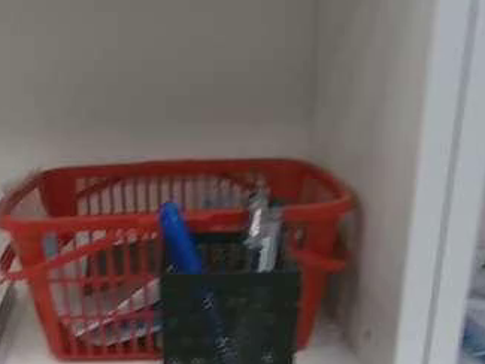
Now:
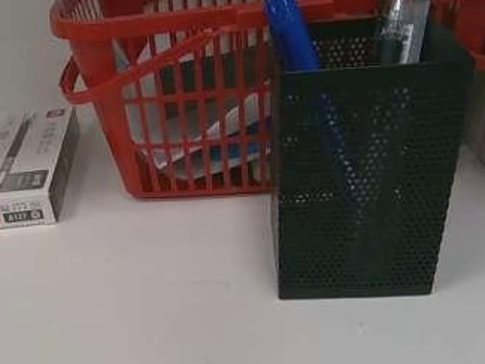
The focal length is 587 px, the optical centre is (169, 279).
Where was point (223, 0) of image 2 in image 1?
[142, 200]
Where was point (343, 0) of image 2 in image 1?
[220, 216]
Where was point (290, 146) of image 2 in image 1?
[170, 327]
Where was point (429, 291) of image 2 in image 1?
out of view
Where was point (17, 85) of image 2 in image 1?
out of view
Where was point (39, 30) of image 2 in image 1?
out of view
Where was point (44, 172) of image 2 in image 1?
out of view
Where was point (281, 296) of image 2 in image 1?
out of view
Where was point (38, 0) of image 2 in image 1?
out of view
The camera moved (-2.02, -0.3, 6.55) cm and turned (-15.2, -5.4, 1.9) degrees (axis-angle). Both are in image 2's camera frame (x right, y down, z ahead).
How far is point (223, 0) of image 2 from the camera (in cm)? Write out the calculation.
Match in image 1: (142, 200)
Lens distortion: small
Without the rotation = (142, 200) rotated by (15.2, 5.4, -1.9) degrees = (192, 31)
Shift in x = 192 − 223 = -31 px
Pixels from centre = 192 − 169 = 23 px
Depth = (focal length × move right − pixels from centre × move ahead) / shift = (587 × (-2.02) − 23 × 6.55) / (-31) = (-1185.74 − 150.65) / (-31) = -1336.39 / (-31) = 43.1 cm
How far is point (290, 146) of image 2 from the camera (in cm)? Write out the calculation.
Match in image 1: (170, 327)
Lens distortion: small
Without the rotation = (170, 327) rotated by (15.2, 5.4, -1.9) degrees = (225, 169)
Shift in x = 225 − 290 = -65 px
Pixels from centre = 225 − 169 = 56 px
Depth = (focal length × move right − pixels from centre × move ahead) / shift = (587 × (-2.02) − 56 × 6.55) / (-65) = (-1185.74 − 366.8) / (-65) = -1552.54 / (-65) = 23.9 cm
